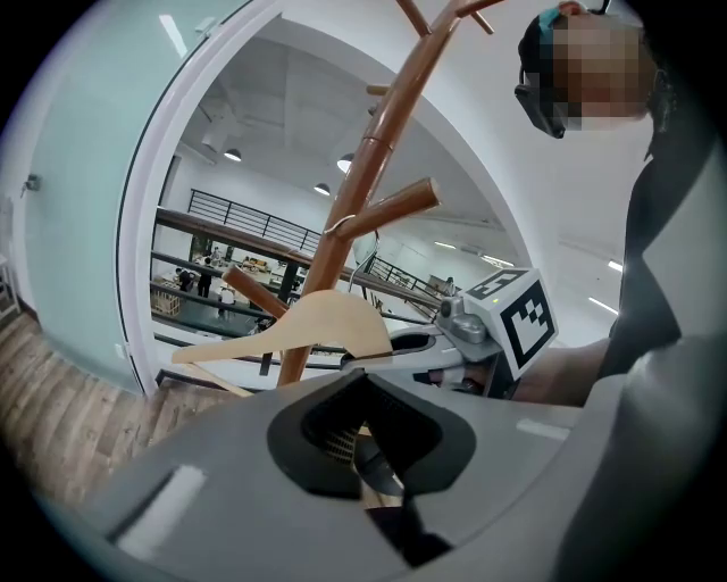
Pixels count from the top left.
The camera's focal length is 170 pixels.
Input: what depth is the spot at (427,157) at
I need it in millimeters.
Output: around 2765 mm
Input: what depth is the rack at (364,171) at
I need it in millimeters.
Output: around 132 mm
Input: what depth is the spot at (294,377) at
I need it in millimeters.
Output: around 212 mm
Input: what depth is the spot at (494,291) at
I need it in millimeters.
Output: around 131 mm
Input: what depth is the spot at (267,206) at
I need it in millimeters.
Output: around 5101 mm
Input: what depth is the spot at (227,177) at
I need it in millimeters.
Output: around 4107 mm
